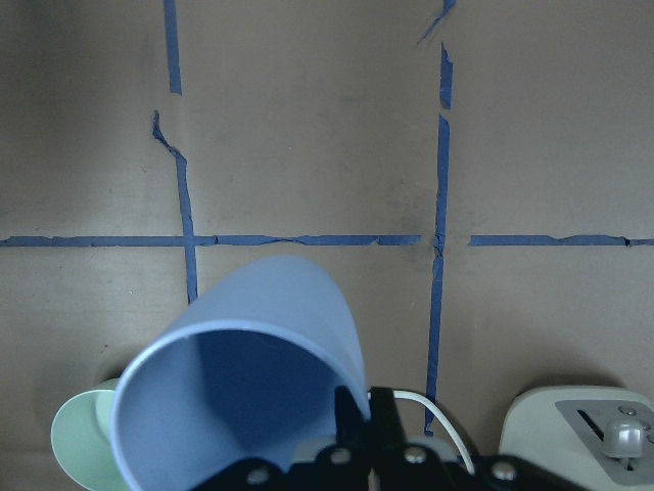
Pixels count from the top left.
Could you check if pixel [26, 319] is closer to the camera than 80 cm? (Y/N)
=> Y
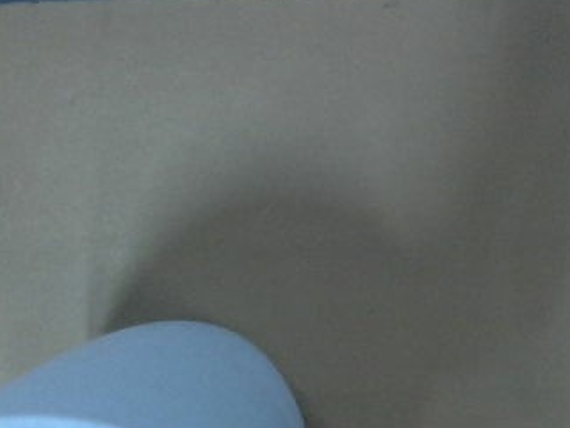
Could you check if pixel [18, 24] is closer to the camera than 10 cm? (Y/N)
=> N
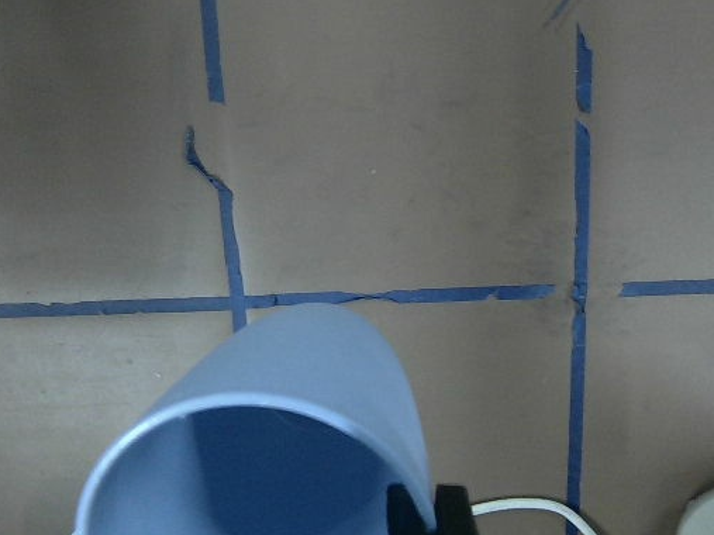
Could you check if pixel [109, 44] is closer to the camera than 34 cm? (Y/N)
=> N
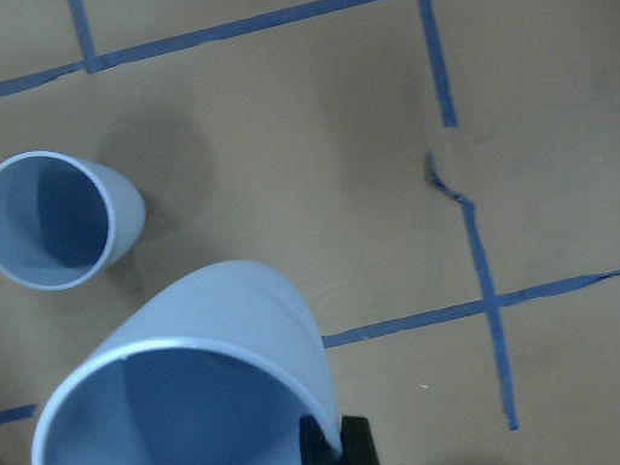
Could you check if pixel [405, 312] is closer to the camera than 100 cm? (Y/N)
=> Y
